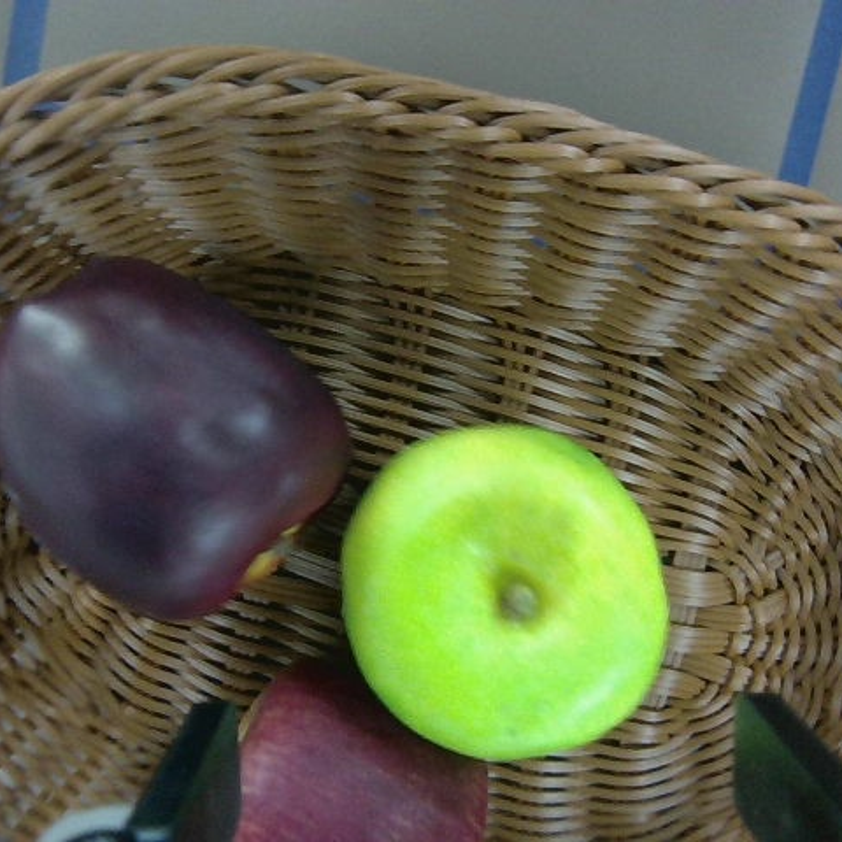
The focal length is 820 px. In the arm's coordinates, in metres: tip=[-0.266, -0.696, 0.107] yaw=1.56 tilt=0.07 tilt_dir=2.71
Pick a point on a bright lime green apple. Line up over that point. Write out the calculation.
Bright lime green apple: at (506, 590)
Spot straight below the gripper: (452, 591)
Error right in the picture ≈ 0.009 m
Error up in the picture ≈ 0.016 m
Picture right, in the arm's axes = (cos(yaw), sin(yaw)) = (cos(1.56), sin(1.56)) = (0.011, 1.000)
Picture up, in the arm's axes = (-sin(yaw), cos(yaw)) = (-1.000, 0.011)
Move = error right · picture right + error up · picture up = 0.009 · (0.011, 1.000) + 0.016 · (-1.000, 0.011) = (-0.016, 0.009) m
New position = tip + move = (-0.266, -0.696) + (-0.016, 0.009) = (-0.282, -0.687) m
Distance to move = √((-0.016)² + 0.009²) = 0.018 m
Lined up to begin with (within 0.02 m)? 0.018 < 0.02, so yes
